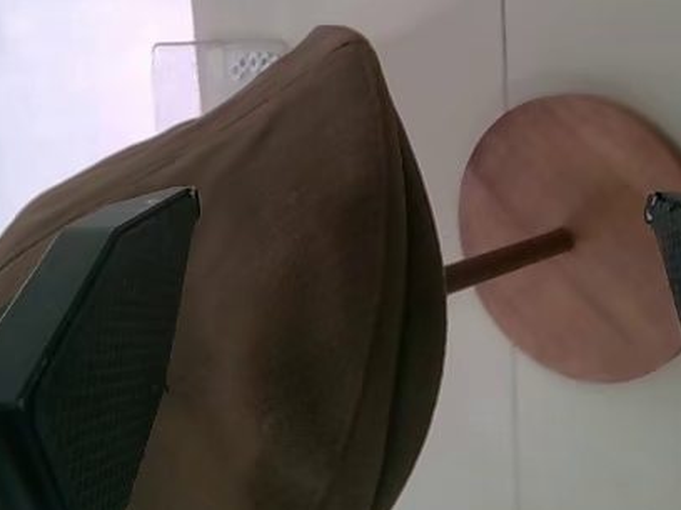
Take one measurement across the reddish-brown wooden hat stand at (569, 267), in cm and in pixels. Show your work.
Actual size ≈ 13.8 cm
Endpoints: (556, 371), (592, 96)
Size in pixels = √((592 − 556)² + (371 − 96)²) = 277 px
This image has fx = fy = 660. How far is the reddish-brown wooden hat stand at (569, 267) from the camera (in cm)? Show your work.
Distance from the camera = focal length × actual size / size in pixels = 660 × 13.8 / 277 = 32.9 cm
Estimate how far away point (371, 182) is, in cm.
13.4
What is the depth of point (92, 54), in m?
0.68
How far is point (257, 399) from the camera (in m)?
0.12
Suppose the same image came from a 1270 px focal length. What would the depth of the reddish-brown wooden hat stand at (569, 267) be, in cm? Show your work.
Distance from the camera = focal length × actual size / size in pixels = 1270 × 13.8 / 277 = 63.3 cm
